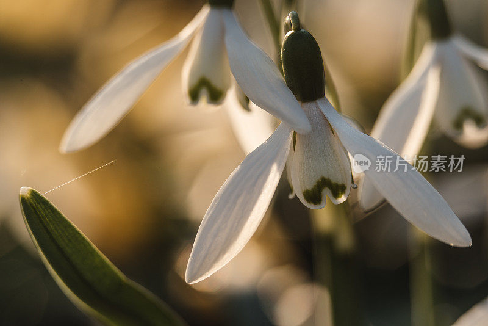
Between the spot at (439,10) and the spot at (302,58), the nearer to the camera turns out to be the spot at (302,58).
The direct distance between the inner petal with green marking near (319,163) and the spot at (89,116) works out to 3.8cm.
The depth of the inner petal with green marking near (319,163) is 11.8cm.
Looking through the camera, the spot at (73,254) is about 11.6cm away.
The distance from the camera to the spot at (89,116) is 13.2cm.
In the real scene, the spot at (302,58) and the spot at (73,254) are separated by 4.2cm, point to point.
